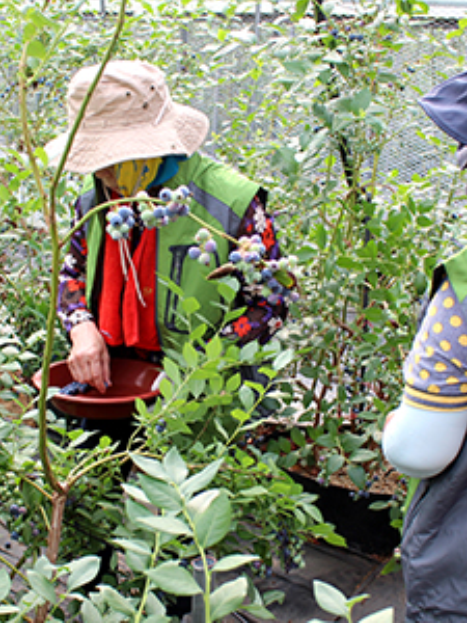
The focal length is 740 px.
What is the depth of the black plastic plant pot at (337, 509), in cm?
233.8
